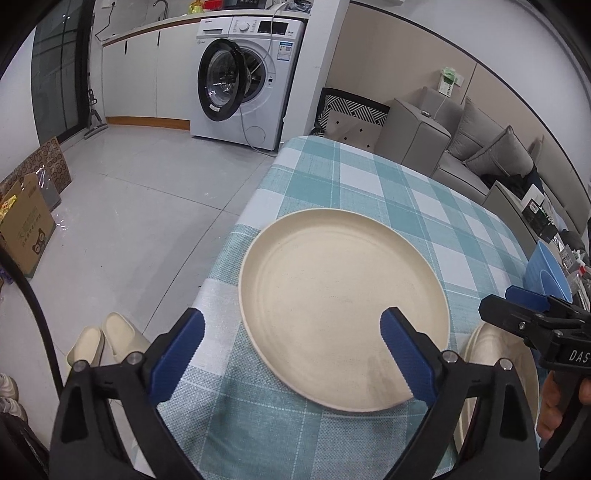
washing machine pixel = (244, 78)
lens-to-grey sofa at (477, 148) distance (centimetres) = 106.3
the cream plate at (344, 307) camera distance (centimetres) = 19.2
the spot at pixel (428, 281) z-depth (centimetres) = 20.8
